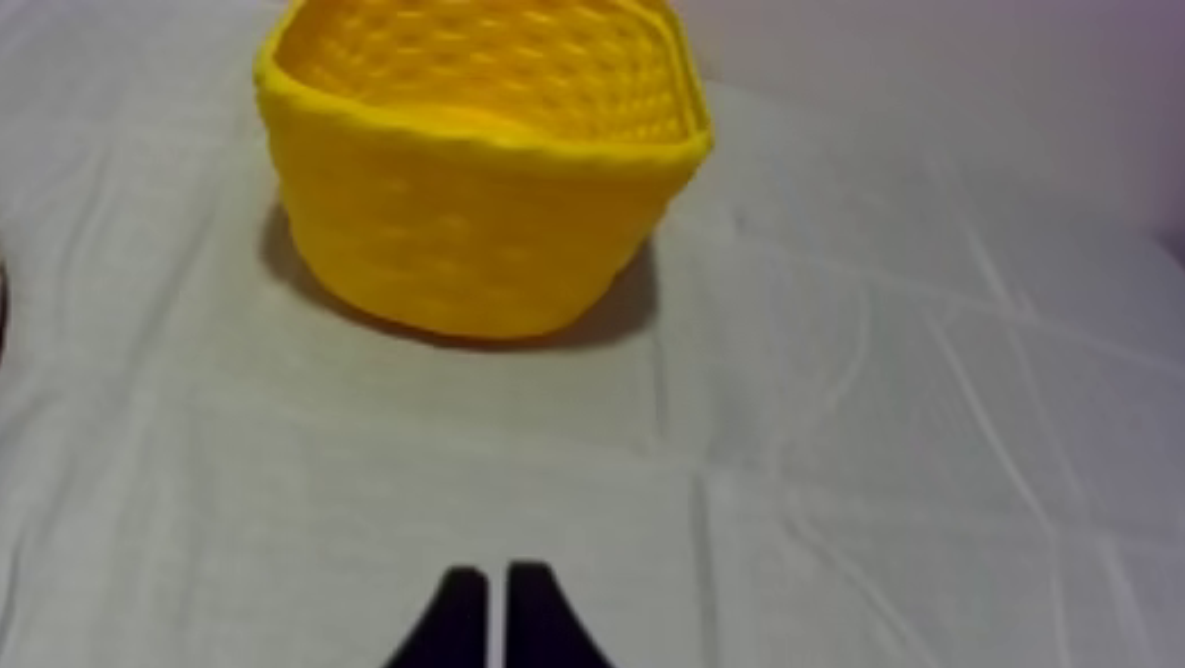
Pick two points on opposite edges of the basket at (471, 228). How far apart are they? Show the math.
Actual size ≈ 16.0 cm
Opposite edges: (275, 170), (698, 170)
Size in the image = 698 − 275 = 423 px
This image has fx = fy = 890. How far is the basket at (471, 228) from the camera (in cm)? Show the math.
Depth = focal length × actual size ÷ size in the image = 890 × 16.0 ÷ 423 = 33.7 cm
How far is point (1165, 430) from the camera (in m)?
0.464
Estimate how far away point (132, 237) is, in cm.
37.6
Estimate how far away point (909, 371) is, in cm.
43.2
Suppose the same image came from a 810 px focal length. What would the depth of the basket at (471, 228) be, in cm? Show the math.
Depth = focal length × actual size ÷ size in the image = 810 × 16.0 ÷ 423 = 30.6 cm
